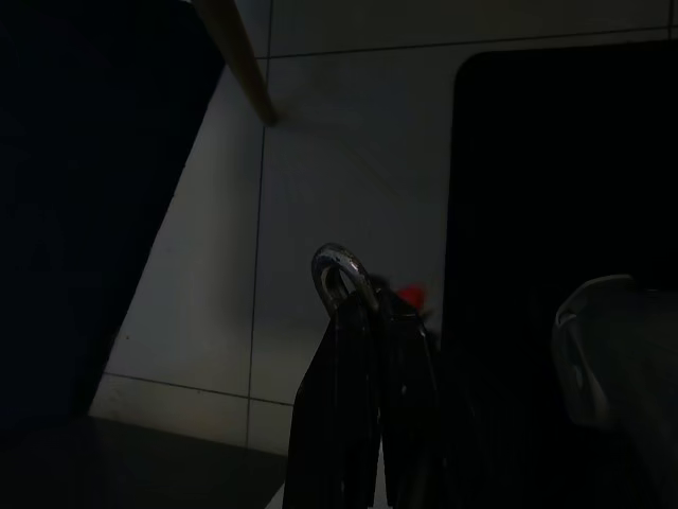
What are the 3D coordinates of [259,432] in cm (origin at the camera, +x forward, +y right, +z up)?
(66.8, -14.0, -28.6)

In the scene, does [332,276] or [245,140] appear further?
[245,140]

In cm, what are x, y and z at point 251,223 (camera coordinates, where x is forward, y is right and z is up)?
(68.4, -15.4, 5.0)

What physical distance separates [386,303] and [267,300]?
601 millimetres

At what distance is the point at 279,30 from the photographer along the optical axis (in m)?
0.685

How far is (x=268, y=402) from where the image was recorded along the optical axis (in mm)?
668

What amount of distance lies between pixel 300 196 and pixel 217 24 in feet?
0.916

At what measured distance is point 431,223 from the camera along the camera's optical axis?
61.4cm

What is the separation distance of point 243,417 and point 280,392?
0.079 metres

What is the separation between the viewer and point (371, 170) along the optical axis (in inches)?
25.14

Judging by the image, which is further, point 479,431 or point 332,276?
point 332,276

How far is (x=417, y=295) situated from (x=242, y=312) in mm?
286

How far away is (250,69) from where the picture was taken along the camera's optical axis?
54.4 cm

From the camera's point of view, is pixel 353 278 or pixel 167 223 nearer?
pixel 353 278

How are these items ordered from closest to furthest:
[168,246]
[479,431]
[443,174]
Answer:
[479,431] → [443,174] → [168,246]

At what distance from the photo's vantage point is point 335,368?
7.5 cm

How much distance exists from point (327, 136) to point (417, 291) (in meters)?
0.276

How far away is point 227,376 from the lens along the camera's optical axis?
0.688 meters

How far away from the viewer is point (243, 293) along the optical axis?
2.247ft

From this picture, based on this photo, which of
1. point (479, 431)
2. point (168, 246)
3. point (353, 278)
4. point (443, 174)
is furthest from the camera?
point (168, 246)

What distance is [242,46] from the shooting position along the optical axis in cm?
48.8

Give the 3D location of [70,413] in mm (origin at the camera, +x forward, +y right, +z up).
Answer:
(760, -511, -294)

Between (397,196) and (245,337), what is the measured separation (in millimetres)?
332
